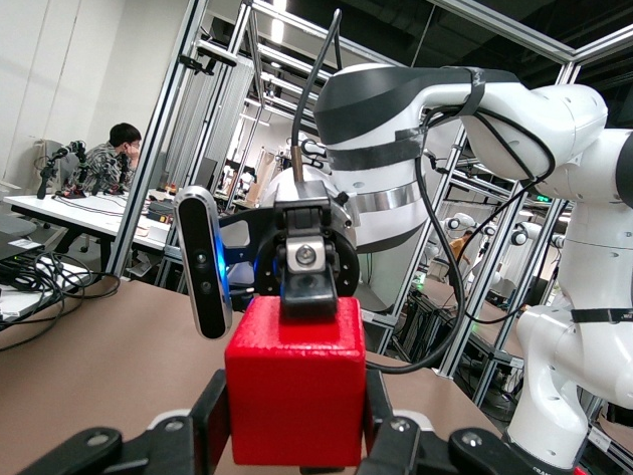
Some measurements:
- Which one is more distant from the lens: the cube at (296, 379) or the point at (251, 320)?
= point at (251, 320)
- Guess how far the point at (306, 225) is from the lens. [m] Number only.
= 0.205
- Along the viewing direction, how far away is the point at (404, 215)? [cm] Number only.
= 39.5
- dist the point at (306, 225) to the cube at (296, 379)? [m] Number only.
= 0.092
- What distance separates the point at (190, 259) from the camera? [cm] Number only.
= 24.4
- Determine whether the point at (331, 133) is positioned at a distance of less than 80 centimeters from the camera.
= yes
